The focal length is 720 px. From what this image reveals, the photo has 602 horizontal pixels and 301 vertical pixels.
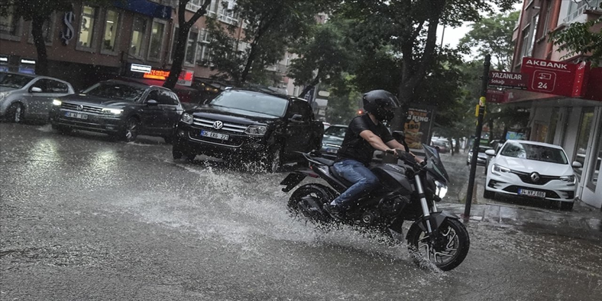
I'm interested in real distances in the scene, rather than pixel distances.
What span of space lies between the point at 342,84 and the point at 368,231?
28140 millimetres

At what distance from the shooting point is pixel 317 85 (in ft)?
171

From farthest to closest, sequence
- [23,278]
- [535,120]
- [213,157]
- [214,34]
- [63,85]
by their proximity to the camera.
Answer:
[214,34]
[535,120]
[63,85]
[213,157]
[23,278]

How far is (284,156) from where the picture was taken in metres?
15.4

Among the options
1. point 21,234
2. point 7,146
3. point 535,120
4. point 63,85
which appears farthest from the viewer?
point 535,120

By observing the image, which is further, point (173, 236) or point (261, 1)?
point (261, 1)

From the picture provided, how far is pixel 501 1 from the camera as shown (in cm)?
2564

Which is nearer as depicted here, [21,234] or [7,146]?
[21,234]

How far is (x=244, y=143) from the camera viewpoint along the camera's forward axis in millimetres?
14102

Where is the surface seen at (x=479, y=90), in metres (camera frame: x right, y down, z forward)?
(12.90, -4.37, 51.84)

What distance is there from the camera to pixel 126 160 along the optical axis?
13914 millimetres

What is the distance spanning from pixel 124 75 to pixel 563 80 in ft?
88.9

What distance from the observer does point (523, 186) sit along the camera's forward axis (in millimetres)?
16094

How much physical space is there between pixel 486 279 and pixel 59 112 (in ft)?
43.0

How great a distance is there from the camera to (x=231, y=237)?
7473 mm

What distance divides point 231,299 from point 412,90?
20.6 m

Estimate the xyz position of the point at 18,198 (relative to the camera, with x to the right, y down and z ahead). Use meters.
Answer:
(-3.27, 0.56, 8.31)

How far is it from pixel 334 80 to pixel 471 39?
12685mm

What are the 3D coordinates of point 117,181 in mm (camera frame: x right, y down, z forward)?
(-2730, 465, 10664)

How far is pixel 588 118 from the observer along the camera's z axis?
20.7m

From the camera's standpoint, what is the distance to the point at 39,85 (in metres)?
20.4

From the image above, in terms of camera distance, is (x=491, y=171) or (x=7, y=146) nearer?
(x=7, y=146)

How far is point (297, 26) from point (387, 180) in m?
32.2
